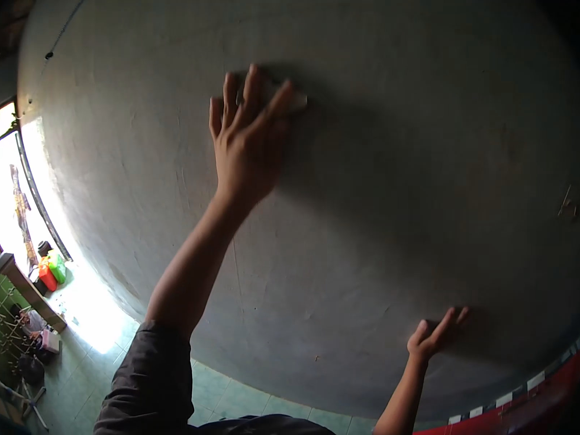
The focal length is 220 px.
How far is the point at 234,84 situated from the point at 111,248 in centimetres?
89.3

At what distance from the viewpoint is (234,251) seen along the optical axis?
1.374 ft

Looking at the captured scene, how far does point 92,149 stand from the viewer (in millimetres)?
417

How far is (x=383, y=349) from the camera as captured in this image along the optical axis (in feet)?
1.485

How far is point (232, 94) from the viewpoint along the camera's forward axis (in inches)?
9.31

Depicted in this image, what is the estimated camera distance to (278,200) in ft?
1.066

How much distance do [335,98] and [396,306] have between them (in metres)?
0.359

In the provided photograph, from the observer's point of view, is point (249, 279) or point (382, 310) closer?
point (382, 310)

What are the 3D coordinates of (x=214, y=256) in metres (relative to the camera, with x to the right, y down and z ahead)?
(-0.103, 0.054, 0.291)

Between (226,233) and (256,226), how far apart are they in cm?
8.1

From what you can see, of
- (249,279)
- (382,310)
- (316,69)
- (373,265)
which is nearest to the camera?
(316,69)

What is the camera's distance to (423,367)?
34.8cm

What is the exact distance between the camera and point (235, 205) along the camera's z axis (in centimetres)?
26.8

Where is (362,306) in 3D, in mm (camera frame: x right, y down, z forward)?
(141, 168, 387)

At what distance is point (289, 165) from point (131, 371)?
336mm

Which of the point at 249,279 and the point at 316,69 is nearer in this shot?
the point at 316,69

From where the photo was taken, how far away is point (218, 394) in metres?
1.074

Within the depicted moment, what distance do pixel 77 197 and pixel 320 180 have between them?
0.999 metres

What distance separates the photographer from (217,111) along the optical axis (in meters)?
0.257

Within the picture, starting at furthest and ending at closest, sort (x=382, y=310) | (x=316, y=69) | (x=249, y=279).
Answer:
(x=249, y=279) → (x=382, y=310) → (x=316, y=69)

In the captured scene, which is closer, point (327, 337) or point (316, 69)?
point (316, 69)

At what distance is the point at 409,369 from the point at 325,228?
0.391m

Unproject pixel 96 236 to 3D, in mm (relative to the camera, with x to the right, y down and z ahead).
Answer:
(-907, 82, 751)
